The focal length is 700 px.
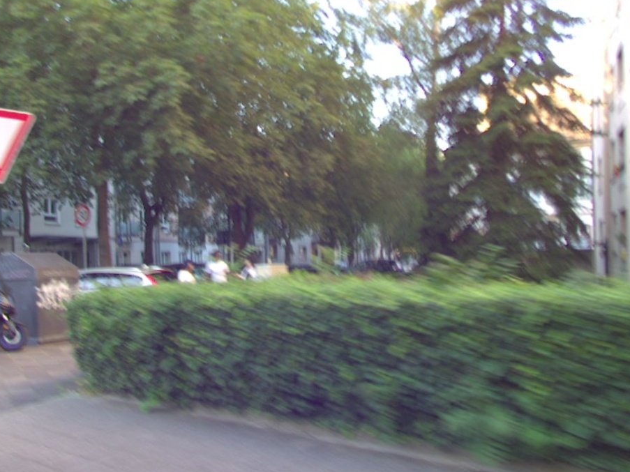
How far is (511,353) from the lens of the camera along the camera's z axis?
4681mm

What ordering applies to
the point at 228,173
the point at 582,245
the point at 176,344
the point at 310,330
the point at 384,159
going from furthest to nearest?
the point at 384,159, the point at 582,245, the point at 228,173, the point at 176,344, the point at 310,330

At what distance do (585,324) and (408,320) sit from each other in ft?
3.91

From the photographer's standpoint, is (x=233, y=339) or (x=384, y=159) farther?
(x=384, y=159)

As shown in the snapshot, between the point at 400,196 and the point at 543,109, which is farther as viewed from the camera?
the point at 400,196

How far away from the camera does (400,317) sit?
5.15 m

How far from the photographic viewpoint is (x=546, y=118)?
975 inches

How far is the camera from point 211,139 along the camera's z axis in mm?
17781

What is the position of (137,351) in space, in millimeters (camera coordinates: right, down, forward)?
(-1850, 1174, 7060)

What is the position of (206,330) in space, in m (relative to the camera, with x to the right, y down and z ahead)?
(-1.02, 0.86, 6.37)

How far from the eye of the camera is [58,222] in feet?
129

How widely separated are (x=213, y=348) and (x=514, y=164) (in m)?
18.3

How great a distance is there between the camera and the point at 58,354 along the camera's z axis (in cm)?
1179

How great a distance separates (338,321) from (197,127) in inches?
443

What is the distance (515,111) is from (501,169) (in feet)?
8.00

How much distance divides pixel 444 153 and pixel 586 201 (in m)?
6.51

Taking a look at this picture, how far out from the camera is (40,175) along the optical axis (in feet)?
45.2

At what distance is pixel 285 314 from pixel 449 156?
2004cm

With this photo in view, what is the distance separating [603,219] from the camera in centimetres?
3287

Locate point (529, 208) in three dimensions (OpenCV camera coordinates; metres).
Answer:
(6.47, -0.80, 22.28)

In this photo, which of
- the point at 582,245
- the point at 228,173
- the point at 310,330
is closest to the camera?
the point at 310,330

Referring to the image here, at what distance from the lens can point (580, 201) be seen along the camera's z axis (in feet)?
73.3

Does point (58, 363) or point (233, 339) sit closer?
point (233, 339)
